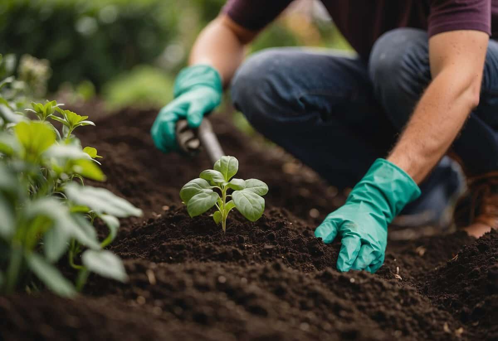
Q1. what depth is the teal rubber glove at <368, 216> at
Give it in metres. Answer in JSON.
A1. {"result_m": 1.34}

